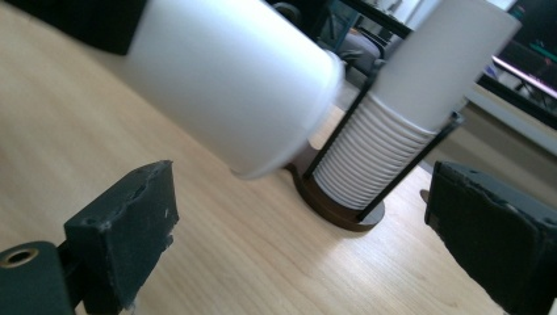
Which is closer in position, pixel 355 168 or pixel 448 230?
pixel 448 230

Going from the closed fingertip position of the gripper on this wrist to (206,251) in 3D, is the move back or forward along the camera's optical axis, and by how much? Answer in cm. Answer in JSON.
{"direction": "forward", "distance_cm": 7.8}

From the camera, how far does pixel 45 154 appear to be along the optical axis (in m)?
0.192

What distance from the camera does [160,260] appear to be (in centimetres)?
17.1

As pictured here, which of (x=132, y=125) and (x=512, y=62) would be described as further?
(x=512, y=62)

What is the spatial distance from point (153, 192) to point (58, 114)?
20.5cm

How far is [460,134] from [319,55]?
1498 millimetres

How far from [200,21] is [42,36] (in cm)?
30.2

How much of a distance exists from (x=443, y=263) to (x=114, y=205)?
12.97 inches

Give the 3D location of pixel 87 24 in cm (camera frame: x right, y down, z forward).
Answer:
(-5.2, -3.6, 7.7)

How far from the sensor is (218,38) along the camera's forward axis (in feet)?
0.320

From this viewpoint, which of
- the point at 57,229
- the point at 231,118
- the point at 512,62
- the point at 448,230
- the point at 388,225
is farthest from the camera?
the point at 512,62

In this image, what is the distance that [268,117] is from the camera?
10.9 cm

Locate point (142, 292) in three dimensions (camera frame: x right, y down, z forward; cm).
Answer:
(-7.4, 7.3, 15.4)

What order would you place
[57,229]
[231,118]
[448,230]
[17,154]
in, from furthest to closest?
[17,154]
[57,229]
[231,118]
[448,230]

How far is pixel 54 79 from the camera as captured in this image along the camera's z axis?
0.250 m

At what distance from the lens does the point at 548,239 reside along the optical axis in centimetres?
5.5

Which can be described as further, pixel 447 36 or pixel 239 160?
pixel 447 36

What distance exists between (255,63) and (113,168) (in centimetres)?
15.9

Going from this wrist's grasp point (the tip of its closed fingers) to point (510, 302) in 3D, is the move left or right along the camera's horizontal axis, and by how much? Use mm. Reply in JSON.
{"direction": "right", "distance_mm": 42}

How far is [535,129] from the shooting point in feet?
3.930

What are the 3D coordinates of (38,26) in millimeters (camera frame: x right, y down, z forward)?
(-252, -138, 300)

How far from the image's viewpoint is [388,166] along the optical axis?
24.3 centimetres

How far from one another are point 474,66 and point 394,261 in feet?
0.579

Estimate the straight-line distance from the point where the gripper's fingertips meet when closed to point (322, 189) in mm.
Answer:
171

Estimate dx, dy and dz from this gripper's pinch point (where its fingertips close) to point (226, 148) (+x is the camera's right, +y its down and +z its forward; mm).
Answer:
(-30, -10, 7)

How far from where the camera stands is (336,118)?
0.471 meters
